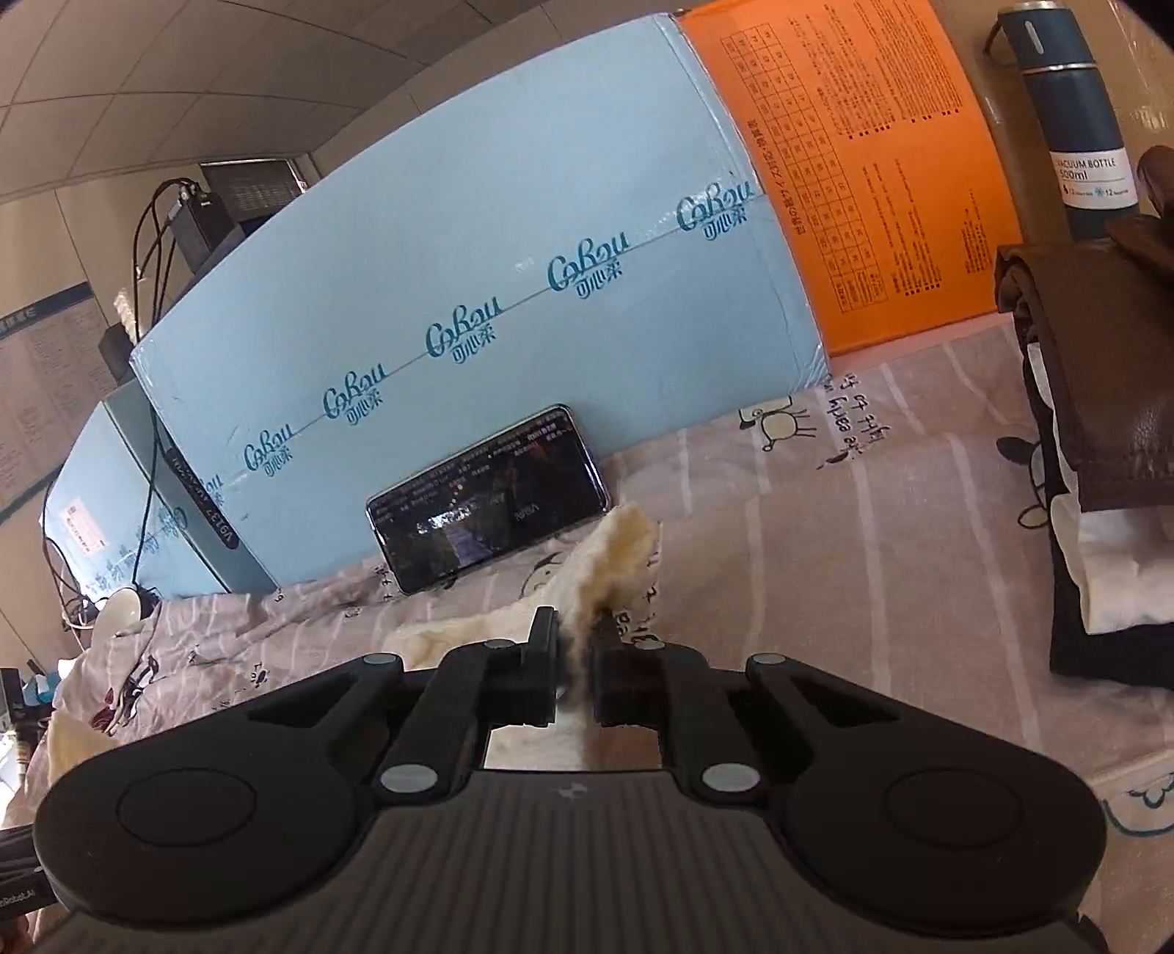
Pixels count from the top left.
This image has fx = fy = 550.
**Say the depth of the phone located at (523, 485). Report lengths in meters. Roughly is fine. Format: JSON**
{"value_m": 0.35}

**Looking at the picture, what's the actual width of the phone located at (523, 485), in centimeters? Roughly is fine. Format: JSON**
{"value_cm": 7}

